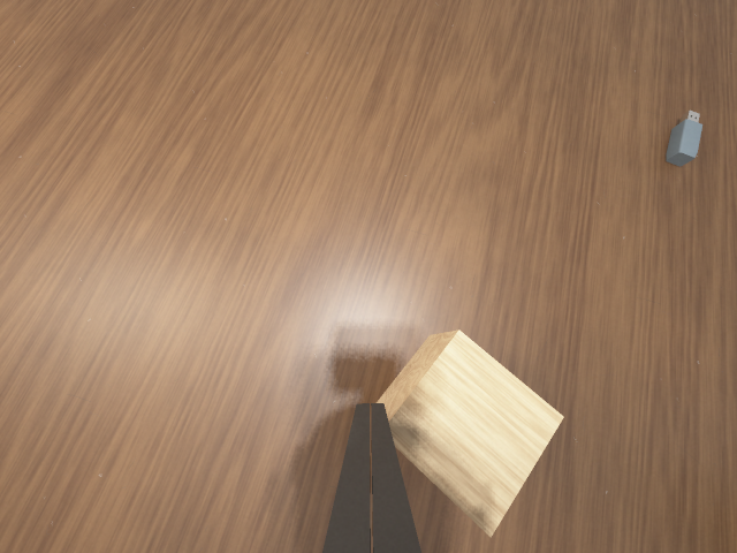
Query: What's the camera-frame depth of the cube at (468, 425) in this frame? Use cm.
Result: 11.0 cm
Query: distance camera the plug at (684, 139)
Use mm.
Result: 201 mm
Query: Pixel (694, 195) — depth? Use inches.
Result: 8.0 in
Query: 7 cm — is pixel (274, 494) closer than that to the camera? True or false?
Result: false
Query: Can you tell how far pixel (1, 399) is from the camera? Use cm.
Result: 15.6 cm
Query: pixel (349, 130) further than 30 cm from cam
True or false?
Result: false
